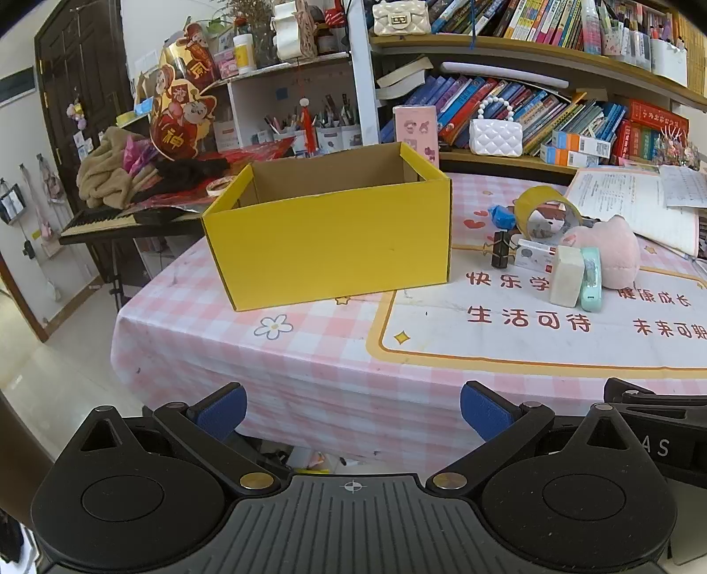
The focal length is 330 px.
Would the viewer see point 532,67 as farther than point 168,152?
No

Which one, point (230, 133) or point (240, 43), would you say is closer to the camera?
point (240, 43)

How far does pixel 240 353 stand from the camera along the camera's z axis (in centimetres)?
31.6

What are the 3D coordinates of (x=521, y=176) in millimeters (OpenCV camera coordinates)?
(389, -300, 661)

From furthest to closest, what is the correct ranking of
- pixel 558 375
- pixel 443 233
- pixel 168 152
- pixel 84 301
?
pixel 84 301, pixel 168 152, pixel 443 233, pixel 558 375

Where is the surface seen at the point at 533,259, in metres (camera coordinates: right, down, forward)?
(0.214, -0.055, 0.354)

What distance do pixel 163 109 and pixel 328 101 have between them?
0.50m

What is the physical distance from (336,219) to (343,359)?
0.13 m

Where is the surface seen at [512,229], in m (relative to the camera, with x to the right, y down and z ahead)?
(0.236, -0.114, 0.447)

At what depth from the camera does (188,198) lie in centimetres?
62.7

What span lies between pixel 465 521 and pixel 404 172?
0.49 meters

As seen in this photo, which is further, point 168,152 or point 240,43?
point 168,152

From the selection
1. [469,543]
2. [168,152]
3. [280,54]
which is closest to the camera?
[469,543]

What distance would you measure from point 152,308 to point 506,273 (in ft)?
1.49

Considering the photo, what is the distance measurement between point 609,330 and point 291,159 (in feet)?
1.55

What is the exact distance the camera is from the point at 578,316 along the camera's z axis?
0.949 feet

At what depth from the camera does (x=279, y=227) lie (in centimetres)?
29.8

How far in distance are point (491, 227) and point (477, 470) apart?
0.46 metres

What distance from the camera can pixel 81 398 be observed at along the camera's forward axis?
1.19 metres

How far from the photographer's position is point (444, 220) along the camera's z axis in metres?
0.31

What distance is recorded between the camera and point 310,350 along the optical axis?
29.8cm

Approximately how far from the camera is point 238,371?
1.100 feet

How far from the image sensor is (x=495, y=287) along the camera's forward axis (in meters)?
0.34
